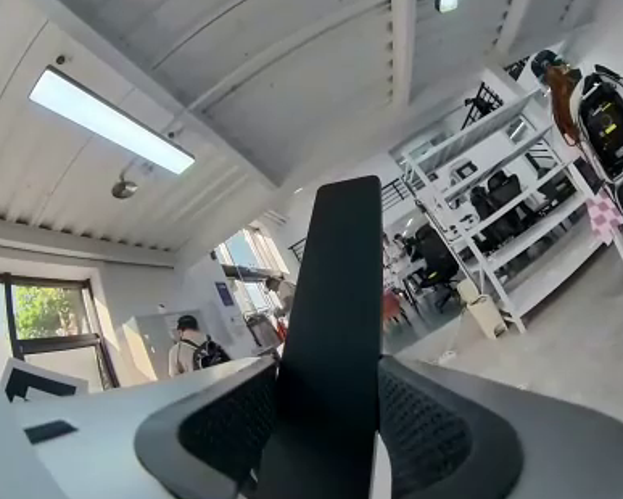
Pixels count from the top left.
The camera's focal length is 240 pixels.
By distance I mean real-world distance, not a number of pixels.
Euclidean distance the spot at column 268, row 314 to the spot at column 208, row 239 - 1.38 m.
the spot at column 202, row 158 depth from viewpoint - 2.13 m.
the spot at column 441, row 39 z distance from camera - 1.94 m.
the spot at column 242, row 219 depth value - 3.09 m.
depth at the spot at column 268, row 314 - 3.54 m.
